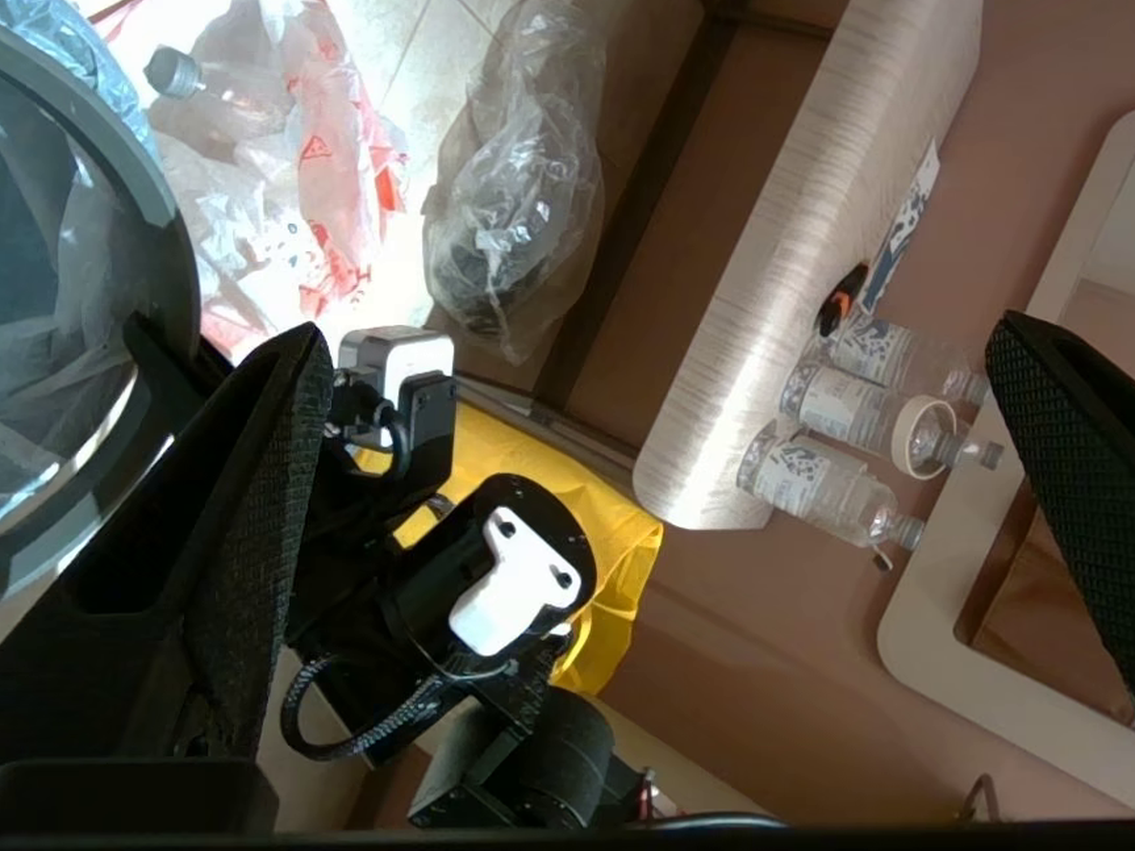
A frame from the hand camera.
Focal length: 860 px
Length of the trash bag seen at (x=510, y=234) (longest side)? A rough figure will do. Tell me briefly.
Maybe 37cm.
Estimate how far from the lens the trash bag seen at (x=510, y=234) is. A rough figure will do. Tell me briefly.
84cm.
